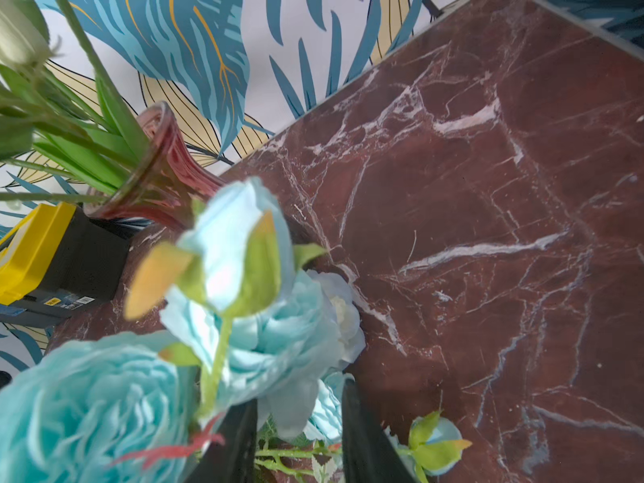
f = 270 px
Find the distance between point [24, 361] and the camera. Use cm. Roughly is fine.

64 cm

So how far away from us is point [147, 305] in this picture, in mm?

67 mm

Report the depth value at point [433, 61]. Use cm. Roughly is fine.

39 cm

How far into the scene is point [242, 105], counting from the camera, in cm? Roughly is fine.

49 cm

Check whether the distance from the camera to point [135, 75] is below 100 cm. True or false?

True

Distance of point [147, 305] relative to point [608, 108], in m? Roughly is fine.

0.38 m

